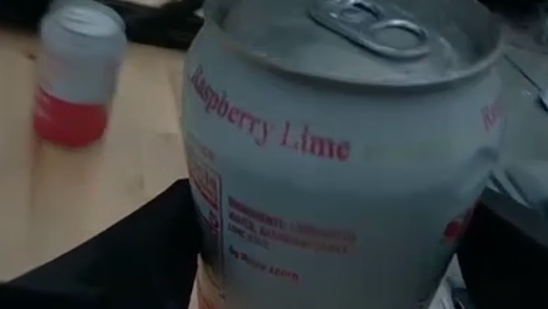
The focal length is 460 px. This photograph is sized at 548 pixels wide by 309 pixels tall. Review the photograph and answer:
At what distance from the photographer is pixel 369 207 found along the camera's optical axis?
7.3 centimetres

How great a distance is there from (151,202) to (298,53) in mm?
41

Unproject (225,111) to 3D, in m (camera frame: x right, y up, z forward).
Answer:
(-0.008, 0.007, 0.075)

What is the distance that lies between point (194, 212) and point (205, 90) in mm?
27

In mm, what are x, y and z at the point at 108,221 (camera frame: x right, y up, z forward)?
(-139, -56, 398)

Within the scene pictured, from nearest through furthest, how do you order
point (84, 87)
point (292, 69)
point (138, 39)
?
point (292, 69) → point (84, 87) → point (138, 39)

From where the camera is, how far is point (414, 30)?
0.081 m

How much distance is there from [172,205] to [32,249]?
31.5 centimetres

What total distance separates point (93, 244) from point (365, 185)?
0.043 metres

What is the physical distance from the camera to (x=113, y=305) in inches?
2.46

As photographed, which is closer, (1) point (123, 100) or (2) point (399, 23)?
(2) point (399, 23)

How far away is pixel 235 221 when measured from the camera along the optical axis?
0.082 metres

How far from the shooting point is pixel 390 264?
8.1cm

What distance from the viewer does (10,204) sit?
37.5 centimetres

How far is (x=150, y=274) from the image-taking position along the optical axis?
74 mm

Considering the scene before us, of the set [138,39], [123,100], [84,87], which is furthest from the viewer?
[138,39]

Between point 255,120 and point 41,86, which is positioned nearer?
point 255,120

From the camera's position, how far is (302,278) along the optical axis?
0.272 ft

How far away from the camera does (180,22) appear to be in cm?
61.3

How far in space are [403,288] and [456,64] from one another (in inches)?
1.67

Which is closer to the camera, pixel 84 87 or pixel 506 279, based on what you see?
pixel 506 279

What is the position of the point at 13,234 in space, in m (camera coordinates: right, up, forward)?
(-0.196, -0.060, 0.358)
